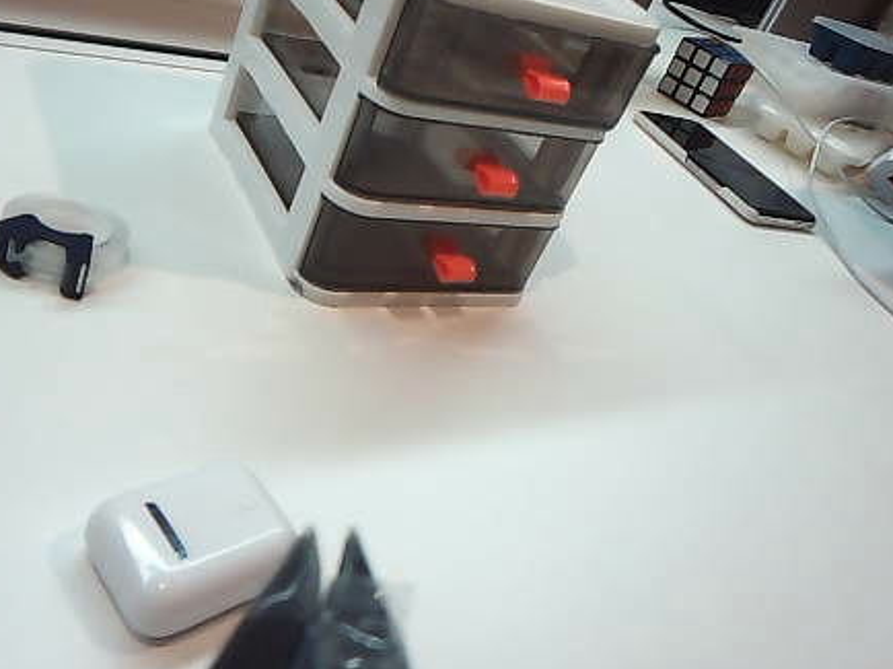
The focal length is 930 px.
How far is the case displaced sideways from the gripper fingers?

left by 5.6 cm

Along the direction of approach, how far does the case lie ahead of the tips?

11.5 cm

